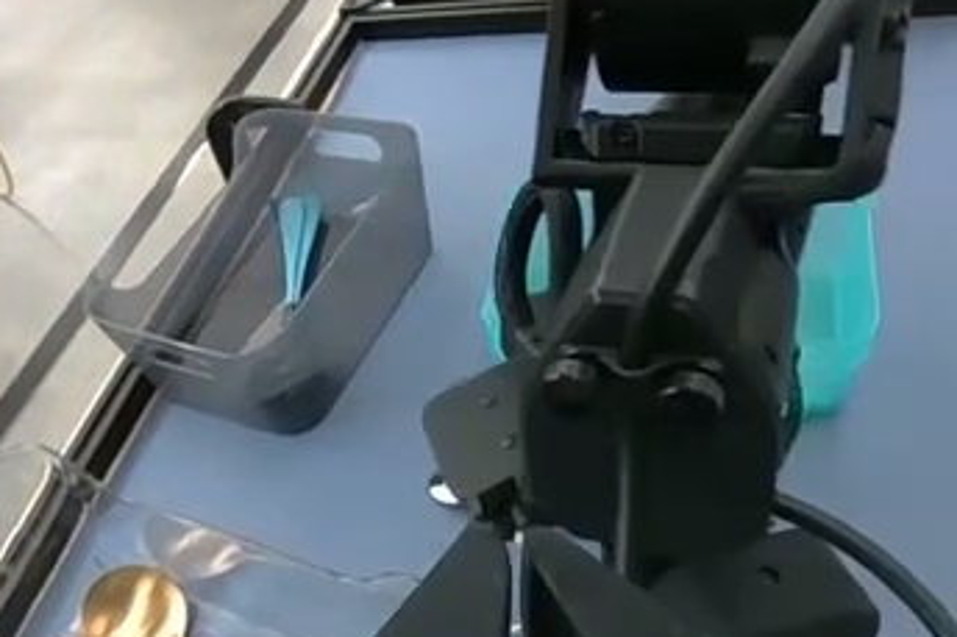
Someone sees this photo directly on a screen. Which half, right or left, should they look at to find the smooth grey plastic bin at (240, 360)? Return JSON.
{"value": "left"}
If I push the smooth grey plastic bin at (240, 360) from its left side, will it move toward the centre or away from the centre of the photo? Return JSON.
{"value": "toward the centre"}
